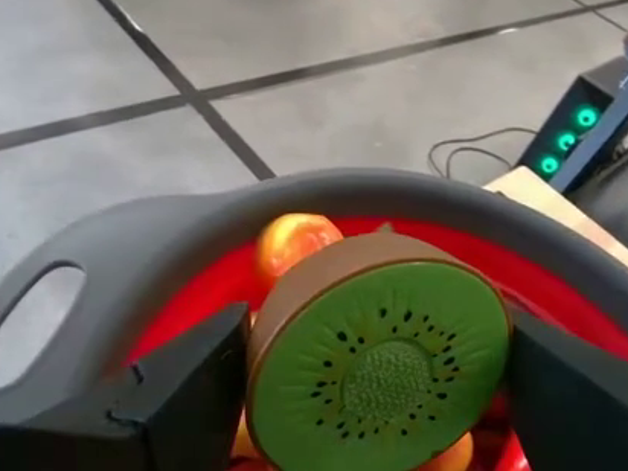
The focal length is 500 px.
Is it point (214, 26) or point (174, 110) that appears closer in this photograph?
point (174, 110)

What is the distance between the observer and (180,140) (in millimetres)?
1739

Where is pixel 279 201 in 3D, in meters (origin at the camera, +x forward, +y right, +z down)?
(0.157, -0.011, -0.011)

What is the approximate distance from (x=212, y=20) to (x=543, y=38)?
2.172 m

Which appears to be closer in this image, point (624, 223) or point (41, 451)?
point (41, 451)

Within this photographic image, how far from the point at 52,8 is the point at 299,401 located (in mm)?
2464

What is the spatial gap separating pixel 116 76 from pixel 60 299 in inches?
78.19

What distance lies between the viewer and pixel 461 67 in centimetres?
263.5

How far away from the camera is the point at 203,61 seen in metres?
2.095

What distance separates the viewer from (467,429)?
0.093 metres

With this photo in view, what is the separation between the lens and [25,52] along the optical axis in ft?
6.069

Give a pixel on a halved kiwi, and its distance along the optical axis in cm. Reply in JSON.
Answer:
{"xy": [377, 371], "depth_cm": 8.4}

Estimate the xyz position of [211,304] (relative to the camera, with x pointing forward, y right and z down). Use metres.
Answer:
(0.151, -0.031, 0.021)

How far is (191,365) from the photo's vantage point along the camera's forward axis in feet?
0.248

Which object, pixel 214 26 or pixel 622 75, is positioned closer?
pixel 622 75

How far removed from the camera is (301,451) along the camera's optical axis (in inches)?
3.41

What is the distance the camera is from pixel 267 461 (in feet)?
0.285
